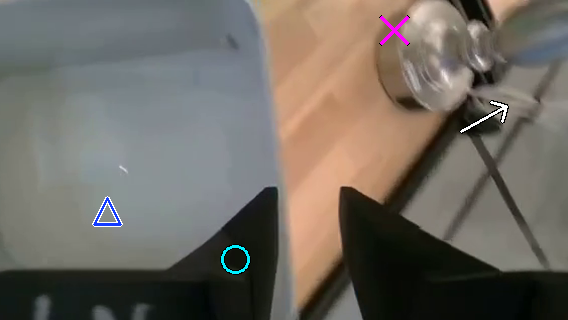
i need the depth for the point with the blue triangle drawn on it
Approximately 0.248m.
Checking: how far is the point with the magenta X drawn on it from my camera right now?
Approximately 0.364m.
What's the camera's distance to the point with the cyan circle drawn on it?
Approximately 0.064m.
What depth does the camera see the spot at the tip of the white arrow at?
Approximately 0.431m.
